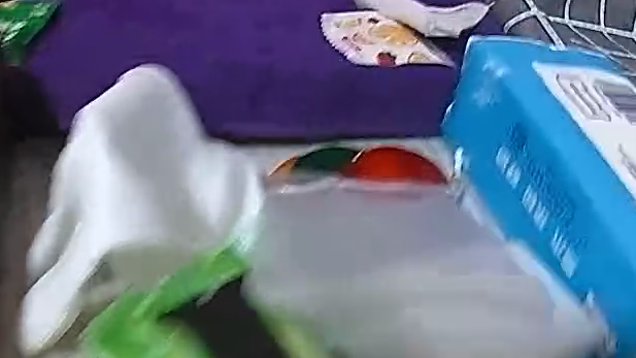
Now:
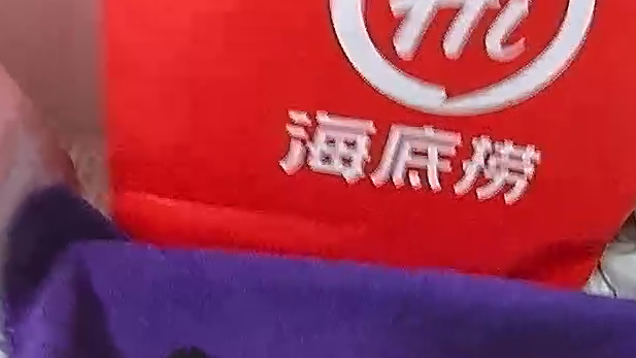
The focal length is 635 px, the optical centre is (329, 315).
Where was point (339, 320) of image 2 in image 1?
out of view
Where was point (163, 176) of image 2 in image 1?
out of view
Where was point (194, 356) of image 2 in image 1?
out of view
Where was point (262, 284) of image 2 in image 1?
out of view
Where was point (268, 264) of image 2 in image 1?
out of view
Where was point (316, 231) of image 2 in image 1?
out of view
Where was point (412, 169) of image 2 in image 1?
out of view
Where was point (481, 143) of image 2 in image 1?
out of view
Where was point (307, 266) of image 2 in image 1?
out of view
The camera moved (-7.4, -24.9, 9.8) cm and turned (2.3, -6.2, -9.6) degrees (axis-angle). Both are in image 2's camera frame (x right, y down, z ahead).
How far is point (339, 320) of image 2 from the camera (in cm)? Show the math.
Same point in image 1: out of view, so can't triangulate
Depth by eye ~ 26.5 cm
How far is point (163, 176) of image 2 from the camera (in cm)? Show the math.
Same point in image 1: out of view, so can't triangulate
Depth by eye ~ 23.3 cm
